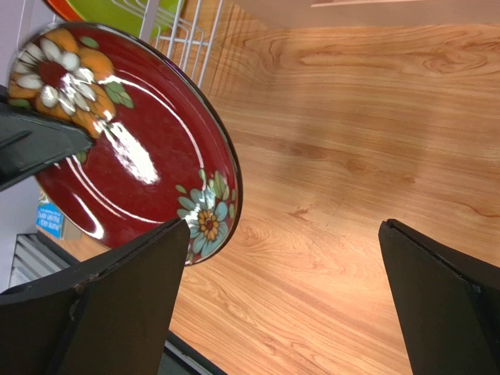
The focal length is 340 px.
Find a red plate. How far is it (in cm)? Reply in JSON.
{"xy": [156, 173], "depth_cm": 20.9}
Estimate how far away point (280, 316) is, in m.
0.345
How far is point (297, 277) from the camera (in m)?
0.337
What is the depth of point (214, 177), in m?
0.191
